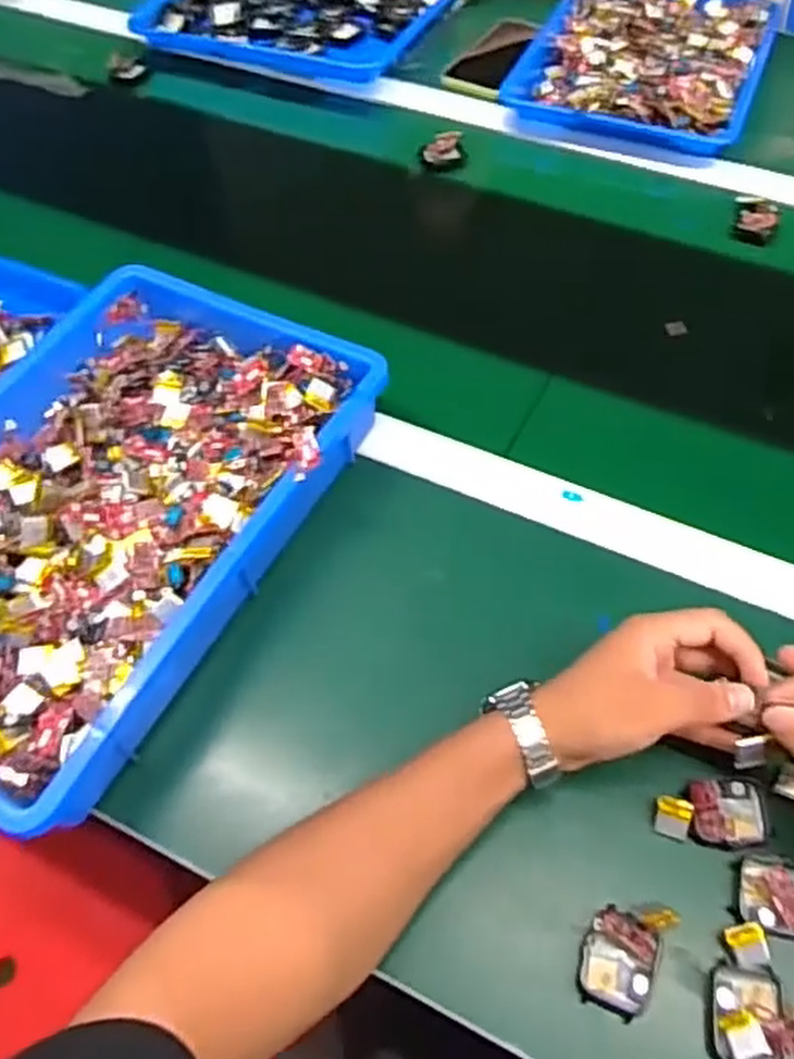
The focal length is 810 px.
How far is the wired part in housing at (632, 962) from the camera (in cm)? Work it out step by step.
Opposite edges: (664, 907), (625, 1020)
Real size: about 6.2 cm
Size in the image = sqrt((664 - 625)^2 + (1020 - 907)^2) = 120 px
Depth = focal length * real size / size in the image = 810 * 6.2 / 120 = 41.9 cm
